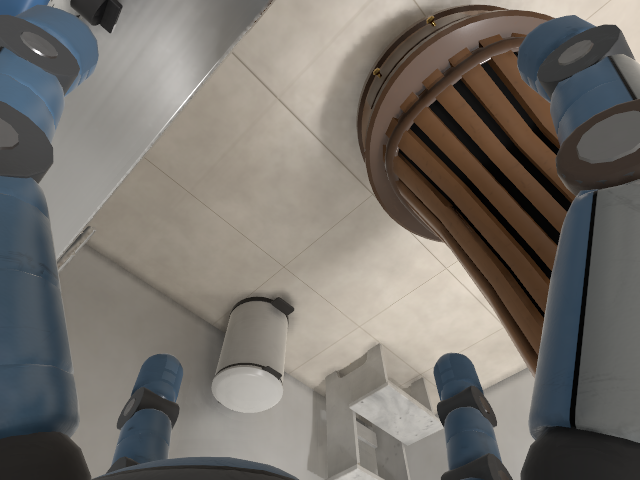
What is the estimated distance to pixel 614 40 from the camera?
0.095 meters

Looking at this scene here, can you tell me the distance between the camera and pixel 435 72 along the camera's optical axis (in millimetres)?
894

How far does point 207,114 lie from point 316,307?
0.867 meters

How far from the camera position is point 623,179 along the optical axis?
0.228 ft

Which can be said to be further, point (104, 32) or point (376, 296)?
point (376, 296)

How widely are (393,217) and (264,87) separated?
54.4cm

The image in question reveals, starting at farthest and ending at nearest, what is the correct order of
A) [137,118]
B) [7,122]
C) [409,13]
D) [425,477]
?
1. [425,477]
2. [409,13]
3. [137,118]
4. [7,122]

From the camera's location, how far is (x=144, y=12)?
0.928 ft

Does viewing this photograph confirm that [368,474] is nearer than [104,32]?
No

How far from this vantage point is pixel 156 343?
1.441 meters

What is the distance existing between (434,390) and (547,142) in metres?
1.525

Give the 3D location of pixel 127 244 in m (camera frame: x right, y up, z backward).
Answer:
(-0.720, -0.017, -1.478)

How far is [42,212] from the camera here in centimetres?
7.3

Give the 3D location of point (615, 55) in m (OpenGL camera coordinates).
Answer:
(0.070, 0.044, -0.094)

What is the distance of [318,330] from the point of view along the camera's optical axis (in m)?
1.732

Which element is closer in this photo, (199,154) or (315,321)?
(199,154)

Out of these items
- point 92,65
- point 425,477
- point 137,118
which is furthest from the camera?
point 425,477

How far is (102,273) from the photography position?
1450 millimetres

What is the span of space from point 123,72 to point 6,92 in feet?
0.851

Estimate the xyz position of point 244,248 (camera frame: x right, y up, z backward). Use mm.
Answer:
(-285, -32, -1492)

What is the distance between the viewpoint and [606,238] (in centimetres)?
6.3

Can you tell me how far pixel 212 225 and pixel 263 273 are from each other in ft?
0.911

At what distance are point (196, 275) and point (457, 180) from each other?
3.581 feet
